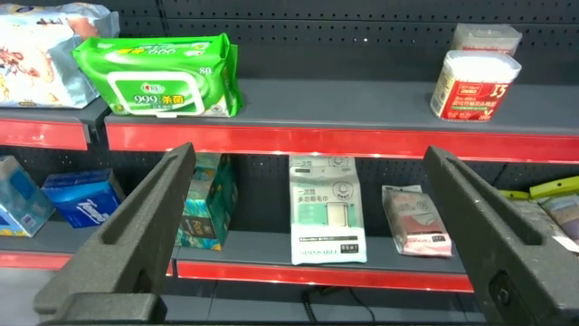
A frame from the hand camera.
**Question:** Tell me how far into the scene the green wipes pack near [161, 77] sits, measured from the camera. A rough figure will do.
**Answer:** 15 in

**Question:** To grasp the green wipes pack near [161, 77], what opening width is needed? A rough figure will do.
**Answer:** 4 in

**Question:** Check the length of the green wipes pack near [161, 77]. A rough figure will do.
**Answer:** 7 in

